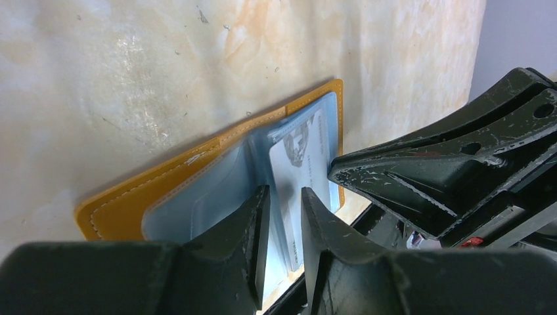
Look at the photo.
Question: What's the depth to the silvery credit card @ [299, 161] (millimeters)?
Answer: about 161 millimetres

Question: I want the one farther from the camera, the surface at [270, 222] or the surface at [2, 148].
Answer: the surface at [270, 222]

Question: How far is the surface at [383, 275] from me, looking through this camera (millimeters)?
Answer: about 39 millimetres

